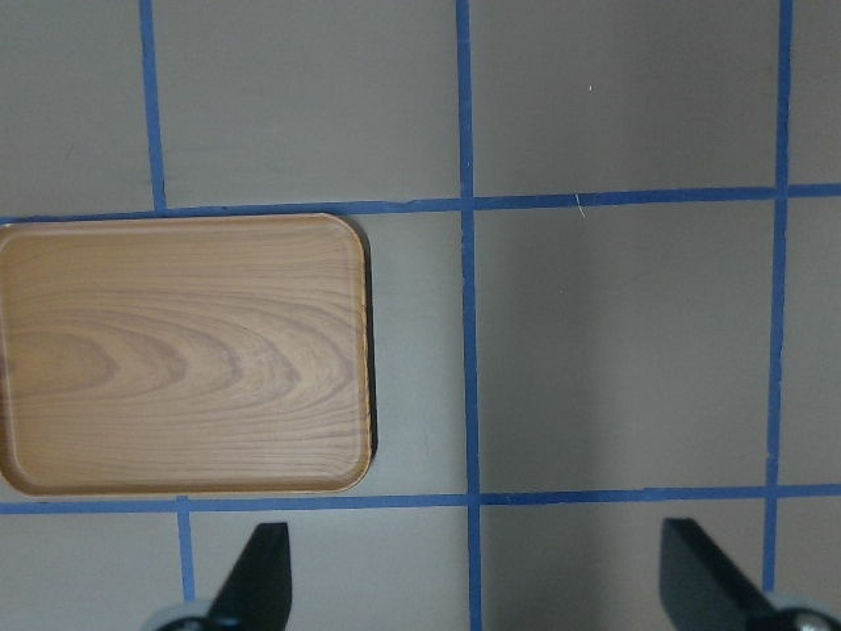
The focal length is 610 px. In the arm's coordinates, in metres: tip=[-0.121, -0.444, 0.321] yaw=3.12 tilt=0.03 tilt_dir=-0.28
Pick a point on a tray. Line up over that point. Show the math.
Tray: pixel (185, 355)
Going straight down, the gripper lands at: (452, 348)
Offset right in the image ≈ -0.217 m
Offset up in the image ≈ -0.006 m
Image right, in the arm's axes = (cos(yaw), sin(yaw)) = (cos(3.12), sin(3.12)) = (-1.000, 0.022)
Image up, in the arm's axes = (-sin(yaw), cos(yaw)) = (-0.022, -1.000)
Move = offset right · image right + offset up · image up = -0.217 · (-1.000, 0.022) + (-0.006) · (-0.022, -1.000) = (0.217, 0.001) m
New position = tip + move = (-0.121, -0.444) + (0.217, 0.001) = (0.096, -0.443) m
Distance to move = √(0.217² + 0.001²) = 0.217 m
Lined up to begin with (within 0.02 m)? 0.217 ≥ 0.02, so no
